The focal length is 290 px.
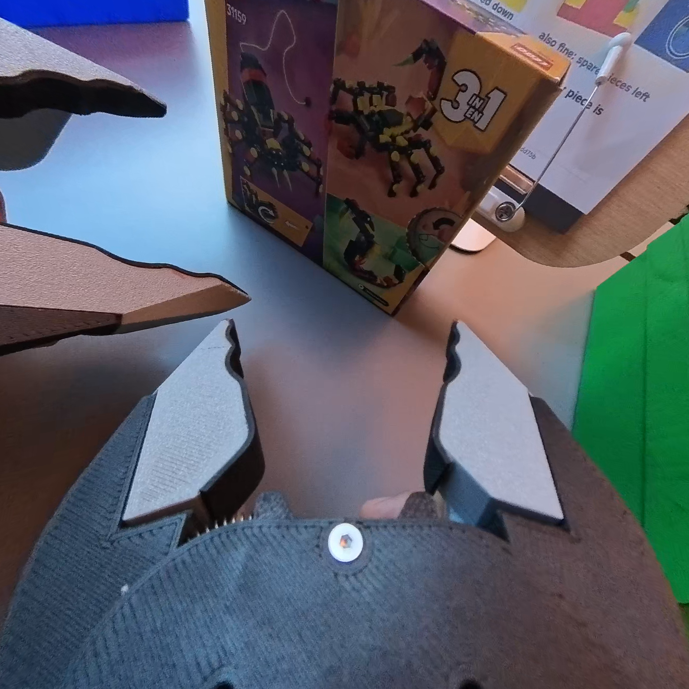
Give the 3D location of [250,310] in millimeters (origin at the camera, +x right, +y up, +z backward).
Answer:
(-61, 22, -187)

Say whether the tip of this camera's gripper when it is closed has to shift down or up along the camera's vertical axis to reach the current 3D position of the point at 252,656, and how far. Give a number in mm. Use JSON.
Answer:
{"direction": "down", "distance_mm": 55}

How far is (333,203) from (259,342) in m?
0.094

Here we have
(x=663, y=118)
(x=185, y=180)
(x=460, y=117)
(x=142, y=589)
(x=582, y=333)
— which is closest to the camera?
(x=142, y=589)

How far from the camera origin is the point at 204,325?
17.5 cm

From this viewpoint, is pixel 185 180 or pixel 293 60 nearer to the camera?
pixel 293 60

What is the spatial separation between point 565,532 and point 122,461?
95mm

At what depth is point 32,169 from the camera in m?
0.194

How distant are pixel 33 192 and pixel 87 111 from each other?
11.1 centimetres

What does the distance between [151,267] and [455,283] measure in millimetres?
219

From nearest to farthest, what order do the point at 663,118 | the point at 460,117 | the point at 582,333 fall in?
the point at 460,117, the point at 663,118, the point at 582,333

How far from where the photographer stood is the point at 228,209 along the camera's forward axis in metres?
0.222

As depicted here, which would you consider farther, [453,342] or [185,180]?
[185,180]

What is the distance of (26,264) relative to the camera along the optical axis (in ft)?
0.276

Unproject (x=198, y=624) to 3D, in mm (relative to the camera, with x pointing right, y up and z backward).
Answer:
(-21, -40, -41)

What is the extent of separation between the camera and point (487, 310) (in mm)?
242

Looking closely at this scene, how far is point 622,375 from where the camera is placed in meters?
0.191

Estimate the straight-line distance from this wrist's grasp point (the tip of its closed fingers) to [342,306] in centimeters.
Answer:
5.6

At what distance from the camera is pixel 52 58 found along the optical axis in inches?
4.16

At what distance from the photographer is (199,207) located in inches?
8.47

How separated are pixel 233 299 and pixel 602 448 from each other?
227 mm

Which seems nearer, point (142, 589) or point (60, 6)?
point (142, 589)

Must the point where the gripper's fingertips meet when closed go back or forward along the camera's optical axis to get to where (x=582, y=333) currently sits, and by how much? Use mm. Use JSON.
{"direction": "forward", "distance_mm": 106}

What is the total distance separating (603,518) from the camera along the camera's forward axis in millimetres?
57

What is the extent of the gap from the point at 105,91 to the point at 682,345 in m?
0.313

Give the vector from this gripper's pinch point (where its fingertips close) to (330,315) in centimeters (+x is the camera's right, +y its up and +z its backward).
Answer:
(-0.9, 0.6, -4.8)

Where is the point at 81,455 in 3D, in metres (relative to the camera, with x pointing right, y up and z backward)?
(-0.119, -0.050, -0.131)
